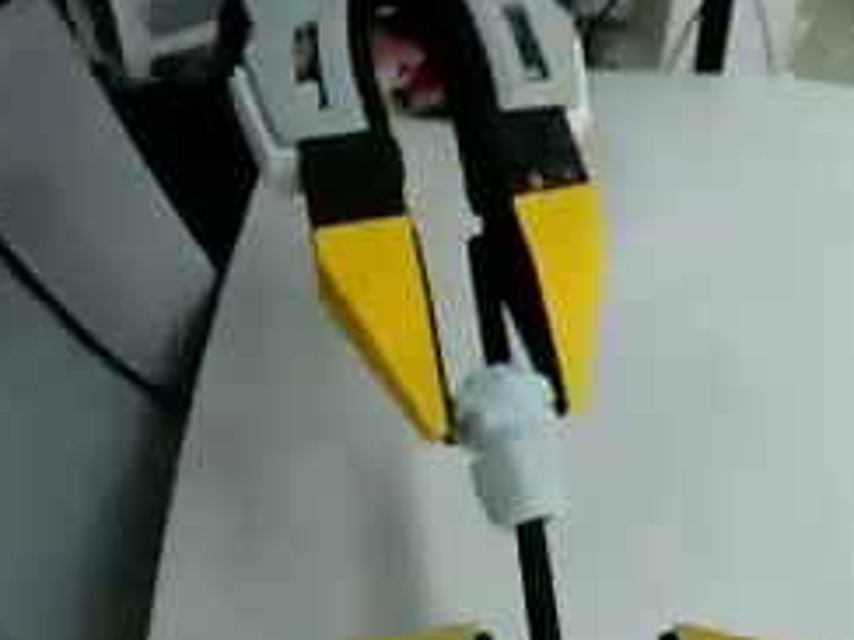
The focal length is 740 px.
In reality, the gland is twenty millimetres wide.
